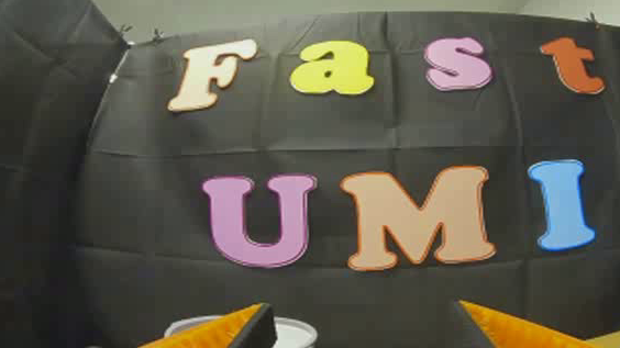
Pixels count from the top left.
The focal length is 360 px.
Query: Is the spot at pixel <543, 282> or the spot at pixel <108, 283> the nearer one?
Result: The spot at pixel <543, 282>
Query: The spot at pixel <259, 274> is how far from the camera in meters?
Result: 0.646 m
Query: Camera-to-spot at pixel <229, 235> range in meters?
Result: 0.673 m
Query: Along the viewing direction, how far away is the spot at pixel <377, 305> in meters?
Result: 0.601 m
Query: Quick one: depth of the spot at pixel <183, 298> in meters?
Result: 0.673 m
